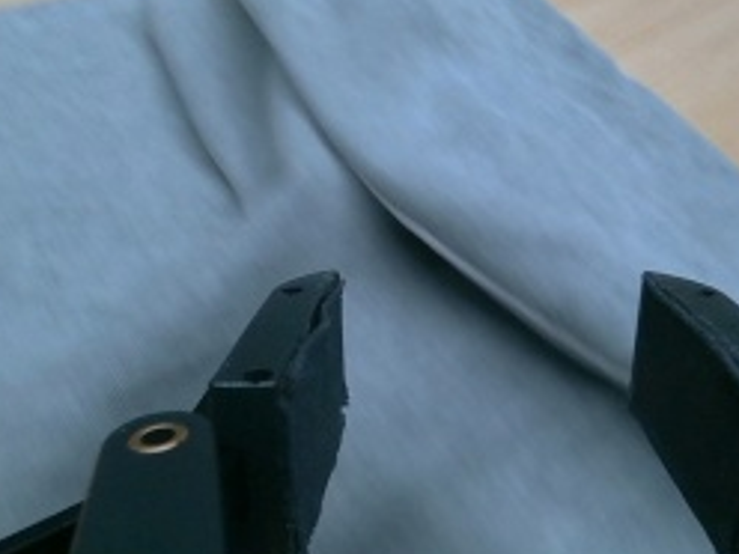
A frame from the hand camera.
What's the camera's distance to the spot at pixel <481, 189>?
roughly 19.9 cm
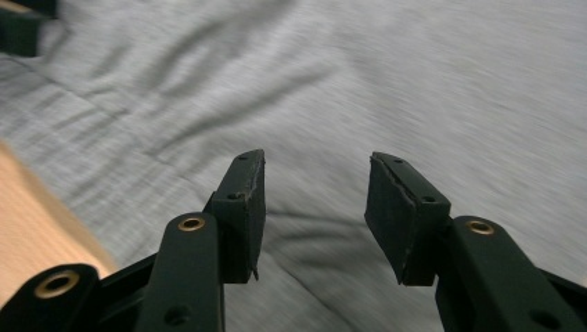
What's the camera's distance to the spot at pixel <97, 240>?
roughly 13.2 cm
